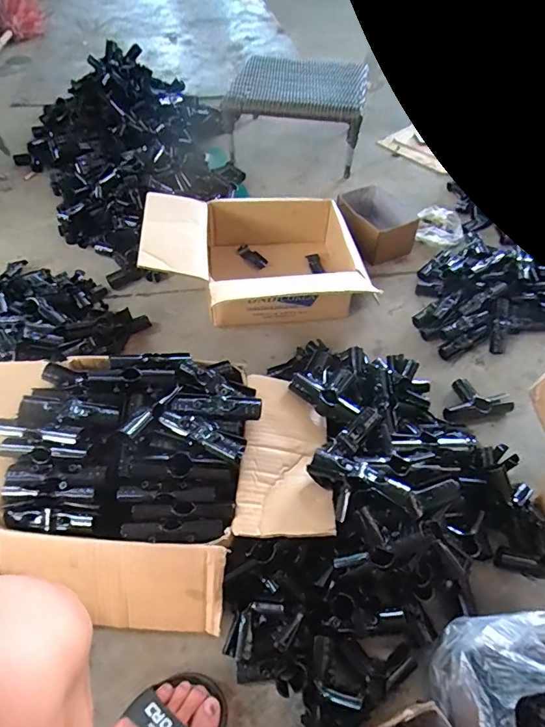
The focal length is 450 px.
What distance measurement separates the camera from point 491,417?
87.4 cm

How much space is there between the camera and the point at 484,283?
1042 millimetres

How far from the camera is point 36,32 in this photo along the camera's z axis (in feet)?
7.196

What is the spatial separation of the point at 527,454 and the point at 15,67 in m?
2.526

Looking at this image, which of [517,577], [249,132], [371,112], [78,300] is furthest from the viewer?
[371,112]

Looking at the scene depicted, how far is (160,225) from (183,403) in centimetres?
46.6

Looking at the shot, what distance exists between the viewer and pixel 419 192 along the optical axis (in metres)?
1.453

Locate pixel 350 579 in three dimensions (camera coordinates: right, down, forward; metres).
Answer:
(0.103, 0.286, 0.591)

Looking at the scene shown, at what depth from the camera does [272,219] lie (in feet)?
3.610

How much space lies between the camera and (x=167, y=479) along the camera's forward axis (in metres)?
0.599

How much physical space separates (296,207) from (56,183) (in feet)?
2.395

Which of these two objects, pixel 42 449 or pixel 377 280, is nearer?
pixel 42 449

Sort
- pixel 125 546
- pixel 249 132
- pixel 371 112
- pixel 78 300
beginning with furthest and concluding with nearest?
pixel 371 112 → pixel 249 132 → pixel 78 300 → pixel 125 546

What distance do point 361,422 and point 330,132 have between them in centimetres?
132.8

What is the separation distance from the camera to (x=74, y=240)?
1160mm

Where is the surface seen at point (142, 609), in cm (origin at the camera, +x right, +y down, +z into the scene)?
(-17.5, 33.0, 59.8)

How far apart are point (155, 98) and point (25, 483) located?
1.340 meters

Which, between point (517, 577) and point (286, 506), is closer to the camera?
point (286, 506)

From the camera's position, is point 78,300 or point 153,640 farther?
point 78,300

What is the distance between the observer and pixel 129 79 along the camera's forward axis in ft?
4.624

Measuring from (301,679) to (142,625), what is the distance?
0.222 m

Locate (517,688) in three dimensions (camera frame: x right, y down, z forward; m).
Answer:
(0.269, 0.357, 0.491)

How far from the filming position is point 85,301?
3.156 ft
